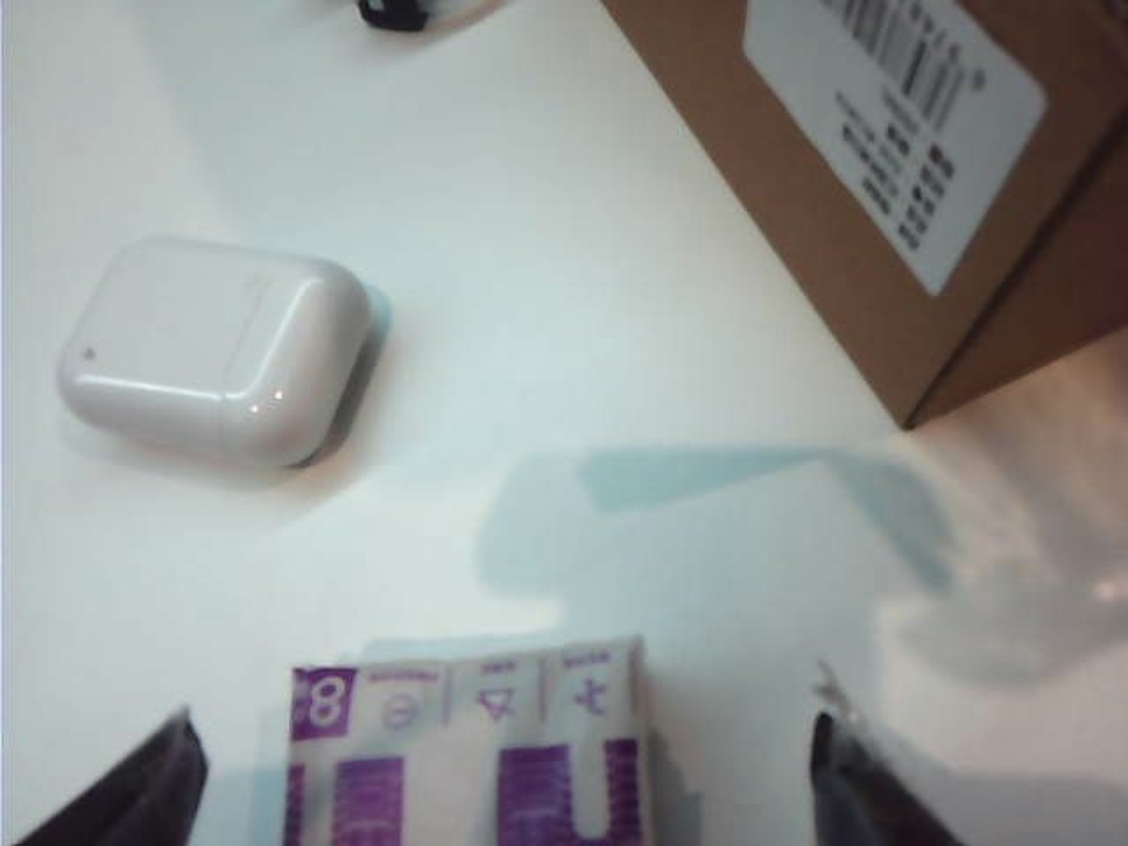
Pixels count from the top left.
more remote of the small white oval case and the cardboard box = small white oval case
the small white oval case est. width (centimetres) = 5
